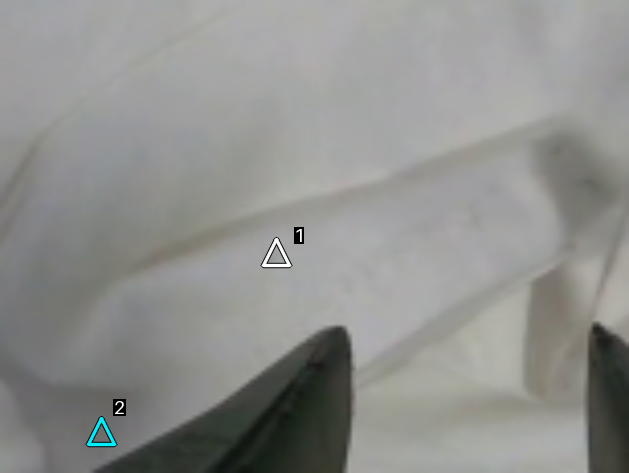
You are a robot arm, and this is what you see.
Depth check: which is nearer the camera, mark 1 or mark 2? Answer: Looks like mark 1.
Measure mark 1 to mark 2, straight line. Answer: Roughly 9.5 centimeters.
